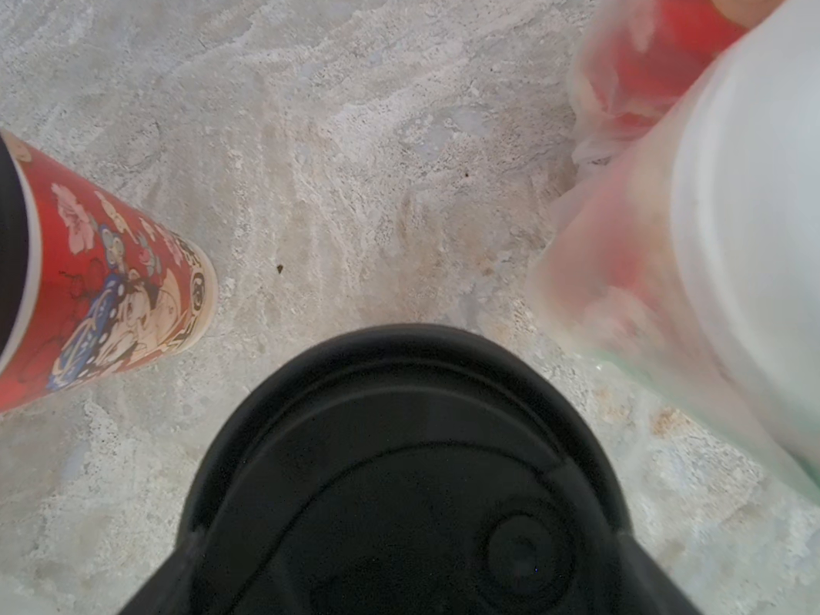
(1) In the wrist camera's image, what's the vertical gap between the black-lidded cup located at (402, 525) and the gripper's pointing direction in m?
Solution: up by 0.015 metres
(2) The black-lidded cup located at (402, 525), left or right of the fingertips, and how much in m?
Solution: left by 0.004 metres
